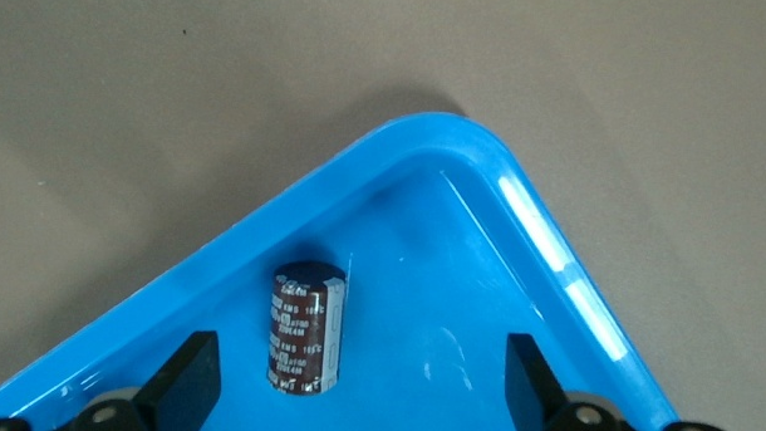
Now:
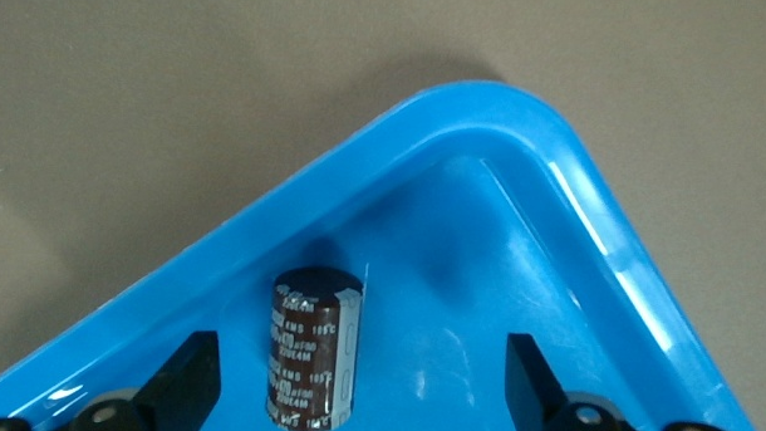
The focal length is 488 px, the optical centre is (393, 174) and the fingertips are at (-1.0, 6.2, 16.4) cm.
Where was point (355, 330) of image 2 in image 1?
[340, 311]
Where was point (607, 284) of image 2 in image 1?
[549, 283]
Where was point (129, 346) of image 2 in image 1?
[143, 336]
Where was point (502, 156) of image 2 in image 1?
[458, 170]
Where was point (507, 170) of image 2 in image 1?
[463, 181]
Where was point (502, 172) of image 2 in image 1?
[459, 183]
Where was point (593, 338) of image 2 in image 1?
[537, 319]
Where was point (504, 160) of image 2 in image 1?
[459, 173]
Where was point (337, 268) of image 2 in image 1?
[324, 261]
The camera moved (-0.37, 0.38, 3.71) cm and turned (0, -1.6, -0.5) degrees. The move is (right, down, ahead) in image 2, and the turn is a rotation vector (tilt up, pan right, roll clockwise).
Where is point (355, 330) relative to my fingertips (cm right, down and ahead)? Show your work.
In image 1: (340, 311)
Lens distortion: small
Without the rotation = (340, 311) rotated by (0, 1.6, 0.5) degrees = (353, 310)
Disparity in y = 310 - 330 = -20 px
Pixels from centre = 310 - 174 = 136 px
Depth = (focal length * move down - pixels from centre * move ahead) / disparity = (488 * 0.38 - 136 * 3.71) / (-20) = (185.44 - 504.56) / (-20) = -319.12 / (-20) = 16.0 cm
Right of the camera = (x - centre x) * depth / focal length = (355 - 393) * 16.0 / 488 = -1.2 cm
Down from the camera = (y - centre y) * depth / focal length = (330 - 174) * 16.0 / 488 = 5.1 cm
Offset = (right, down, depth) - fingertips = (-1.2, 5.1, 16.0) - (-1.0, 6.2, 16.4) = (-0.2, -1.1, -0.4) cm
Is that point where the fingertips would close? maybe
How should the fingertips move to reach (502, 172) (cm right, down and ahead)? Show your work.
In image 1: (459, 183)
Lens distortion: small
Without the rotation = (459, 183) rotated by (0, 1.6, 0.5) degrees = (473, 184)
Disparity in x = 473 - 502 = -29 px
Pixels from centre = 473 - 393 = 80 px
Depth = (focal length * move right - pixels from centre * move ahead) / disparity = (488 * (-0.37) - 80 * 3.71) / (-29) = (-180.56 - 296.8) / (-29) = -477.36 / (-29) = 16.5 cm
Right of the camera = (x - centre x) * depth / focal length = (502 - 393) * 16.5 / 488 = 3.7 cm
Down from the camera = (y - centre y) * depth / focal length = (172 - 174) * 16.5 / 488 = -0.1 cm
Offset = (right, down, depth) - fingertips = (3.7, -0.1, 16.5) - (-1.0, 6.2, 16.4) = (4.7, -6.3, 0.1) cm
Is that point where the fingertips would close? no
